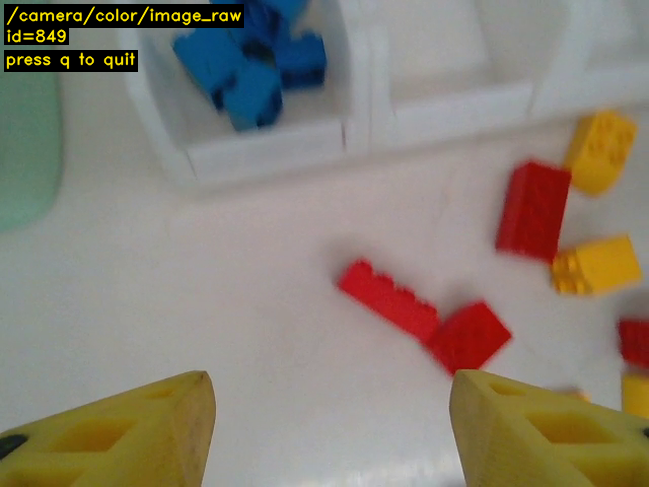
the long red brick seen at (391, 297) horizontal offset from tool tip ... right by 4 cm
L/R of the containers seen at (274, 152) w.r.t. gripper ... left
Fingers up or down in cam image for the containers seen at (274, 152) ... up
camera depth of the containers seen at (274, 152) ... 23 cm
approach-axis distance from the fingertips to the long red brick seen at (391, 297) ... 13 cm
